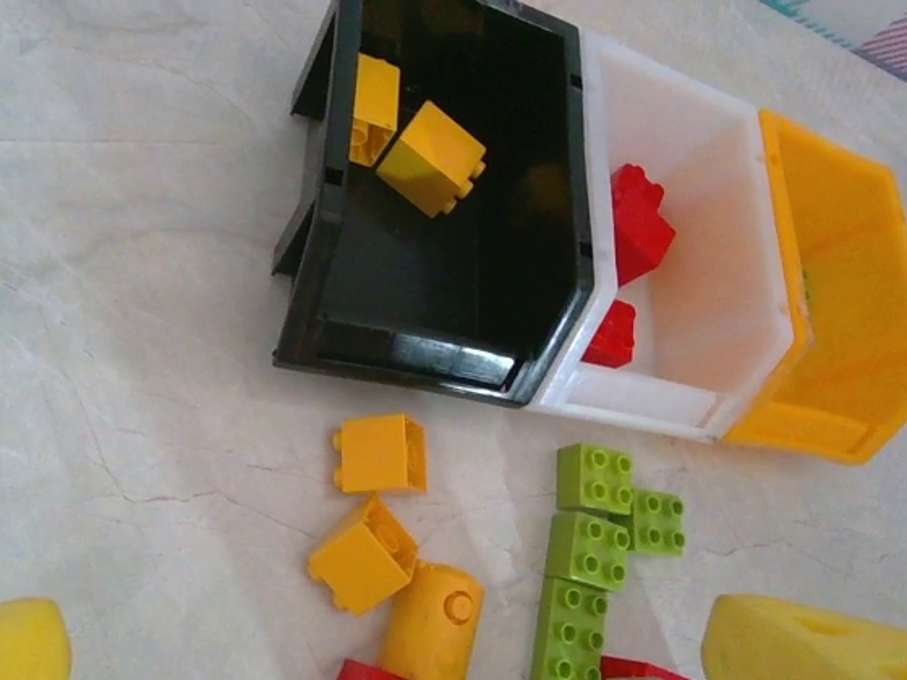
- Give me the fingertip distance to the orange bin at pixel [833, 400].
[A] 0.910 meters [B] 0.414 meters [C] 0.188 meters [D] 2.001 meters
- B
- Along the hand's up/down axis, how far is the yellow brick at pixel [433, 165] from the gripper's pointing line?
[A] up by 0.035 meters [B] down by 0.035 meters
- A
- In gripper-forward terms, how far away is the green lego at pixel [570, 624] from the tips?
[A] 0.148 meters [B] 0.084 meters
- A
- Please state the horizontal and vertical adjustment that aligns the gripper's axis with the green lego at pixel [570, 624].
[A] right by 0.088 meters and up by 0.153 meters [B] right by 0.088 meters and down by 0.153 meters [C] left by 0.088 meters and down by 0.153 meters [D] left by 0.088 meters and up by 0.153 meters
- B
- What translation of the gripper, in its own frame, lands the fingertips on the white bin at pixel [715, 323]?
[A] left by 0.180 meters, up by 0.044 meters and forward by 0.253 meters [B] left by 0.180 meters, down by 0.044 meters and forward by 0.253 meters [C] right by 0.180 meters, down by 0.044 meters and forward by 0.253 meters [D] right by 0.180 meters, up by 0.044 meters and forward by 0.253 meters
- C
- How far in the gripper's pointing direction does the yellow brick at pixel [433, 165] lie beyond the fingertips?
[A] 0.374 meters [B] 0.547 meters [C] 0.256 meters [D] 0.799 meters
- C
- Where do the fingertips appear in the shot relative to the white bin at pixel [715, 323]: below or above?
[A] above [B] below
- B
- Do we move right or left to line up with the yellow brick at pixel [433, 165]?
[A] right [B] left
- A
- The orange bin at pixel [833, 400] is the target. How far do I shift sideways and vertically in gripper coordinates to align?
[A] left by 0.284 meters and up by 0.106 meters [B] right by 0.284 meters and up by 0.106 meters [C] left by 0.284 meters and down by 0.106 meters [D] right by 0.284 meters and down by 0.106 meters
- D
